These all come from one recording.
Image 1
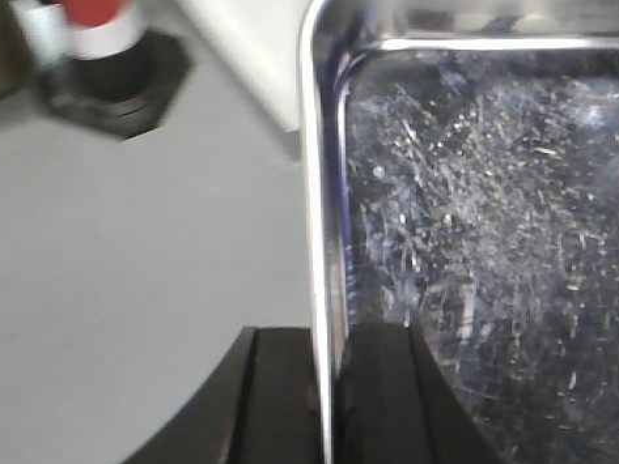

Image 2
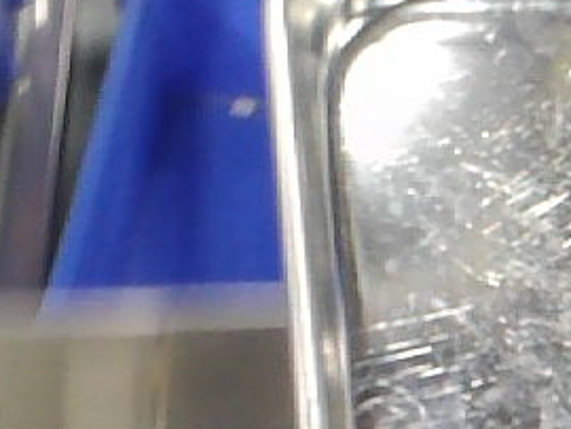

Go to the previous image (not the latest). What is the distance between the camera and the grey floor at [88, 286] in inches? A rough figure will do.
49 inches
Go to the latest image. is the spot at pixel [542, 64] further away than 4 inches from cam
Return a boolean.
True
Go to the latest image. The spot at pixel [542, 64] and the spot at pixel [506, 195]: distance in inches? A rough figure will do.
1 inch
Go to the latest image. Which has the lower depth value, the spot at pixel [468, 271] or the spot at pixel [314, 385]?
The spot at pixel [314, 385]
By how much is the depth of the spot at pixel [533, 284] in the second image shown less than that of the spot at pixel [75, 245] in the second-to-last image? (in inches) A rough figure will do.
44 inches
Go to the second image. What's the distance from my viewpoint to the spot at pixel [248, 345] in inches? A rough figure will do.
11 inches
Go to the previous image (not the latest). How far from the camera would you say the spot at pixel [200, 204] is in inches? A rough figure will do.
49 inches
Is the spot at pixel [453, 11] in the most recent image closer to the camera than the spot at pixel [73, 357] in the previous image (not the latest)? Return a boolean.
True
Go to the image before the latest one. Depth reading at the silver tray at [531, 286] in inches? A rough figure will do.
7 inches
